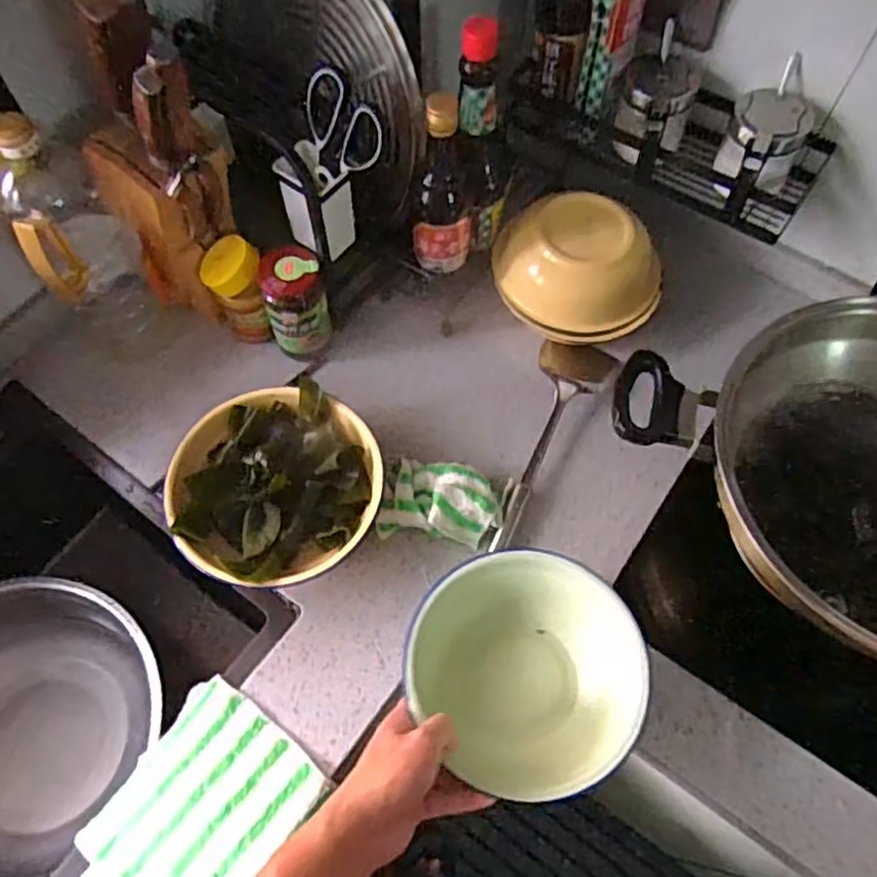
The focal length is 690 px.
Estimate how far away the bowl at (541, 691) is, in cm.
59.0
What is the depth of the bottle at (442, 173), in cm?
69.9
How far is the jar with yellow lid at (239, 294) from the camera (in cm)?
78.1
